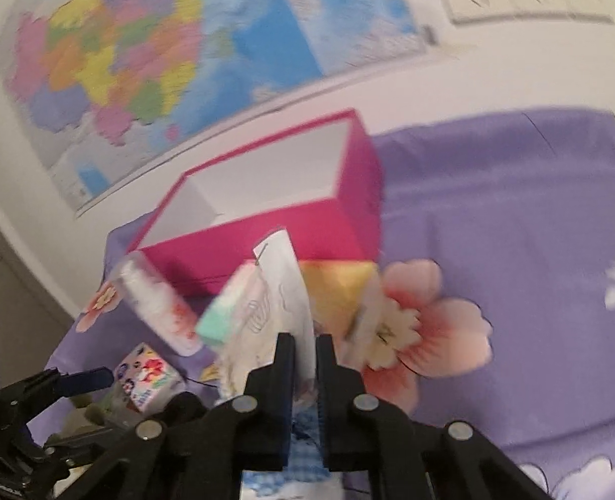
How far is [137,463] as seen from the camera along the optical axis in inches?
1.98

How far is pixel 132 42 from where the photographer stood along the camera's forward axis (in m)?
0.356

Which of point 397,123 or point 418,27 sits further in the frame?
point 397,123

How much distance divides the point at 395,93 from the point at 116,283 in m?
0.379

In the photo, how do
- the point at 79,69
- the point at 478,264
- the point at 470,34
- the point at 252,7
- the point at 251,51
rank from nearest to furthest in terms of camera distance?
the point at 478,264 < the point at 470,34 < the point at 252,7 < the point at 251,51 < the point at 79,69

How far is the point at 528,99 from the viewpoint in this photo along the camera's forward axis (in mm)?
282

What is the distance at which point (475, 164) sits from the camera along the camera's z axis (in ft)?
1.087

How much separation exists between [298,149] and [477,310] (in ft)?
0.938

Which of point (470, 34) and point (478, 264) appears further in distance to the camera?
point (470, 34)

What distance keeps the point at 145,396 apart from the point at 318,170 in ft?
1.093

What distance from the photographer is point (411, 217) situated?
0.313 metres

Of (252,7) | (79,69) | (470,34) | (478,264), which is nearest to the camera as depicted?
(478,264)

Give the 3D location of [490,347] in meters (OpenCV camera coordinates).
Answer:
(0.122, 0.063, 0.172)

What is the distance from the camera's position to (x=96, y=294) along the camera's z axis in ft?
1.784

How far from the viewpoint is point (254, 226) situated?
0.831 feet

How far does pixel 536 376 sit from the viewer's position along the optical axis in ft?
0.456

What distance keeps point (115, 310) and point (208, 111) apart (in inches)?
14.14

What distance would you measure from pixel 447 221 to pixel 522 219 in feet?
0.260

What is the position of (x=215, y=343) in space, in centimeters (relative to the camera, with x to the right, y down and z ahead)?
(-7.2, 7.2, 22.7)

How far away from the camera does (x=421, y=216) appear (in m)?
0.308

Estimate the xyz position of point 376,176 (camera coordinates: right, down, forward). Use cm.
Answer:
(8.0, -8.6, 34.7)

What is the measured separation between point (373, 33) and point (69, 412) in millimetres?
633

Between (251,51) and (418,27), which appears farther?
(251,51)
